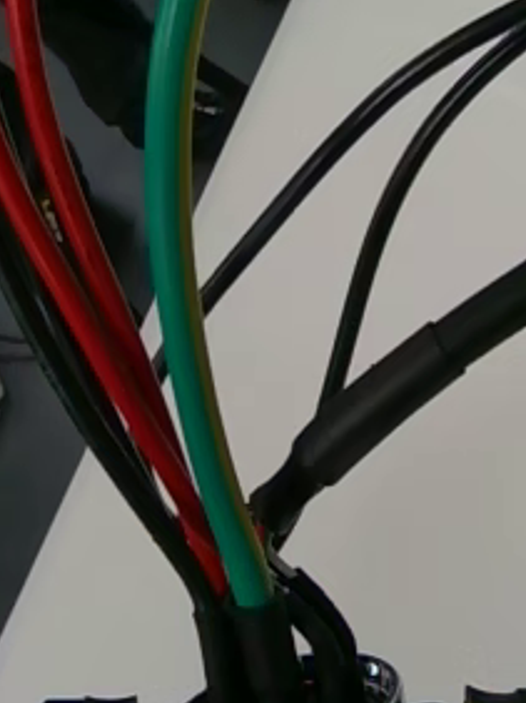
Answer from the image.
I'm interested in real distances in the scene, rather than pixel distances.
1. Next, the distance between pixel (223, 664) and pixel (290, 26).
0.496 m
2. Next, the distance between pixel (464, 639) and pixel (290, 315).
0.164 m
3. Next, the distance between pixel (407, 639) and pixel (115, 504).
0.147 m
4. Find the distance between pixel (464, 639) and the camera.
0.354 m
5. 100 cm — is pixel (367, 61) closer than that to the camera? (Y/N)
Y
